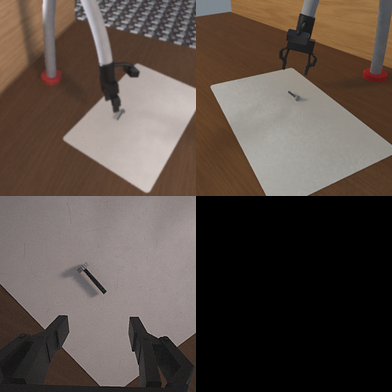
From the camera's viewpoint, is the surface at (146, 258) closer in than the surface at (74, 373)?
yes
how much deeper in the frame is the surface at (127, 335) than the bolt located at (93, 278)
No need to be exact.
40mm
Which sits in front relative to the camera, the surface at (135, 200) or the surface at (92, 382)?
the surface at (135, 200)
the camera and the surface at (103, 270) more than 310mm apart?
no
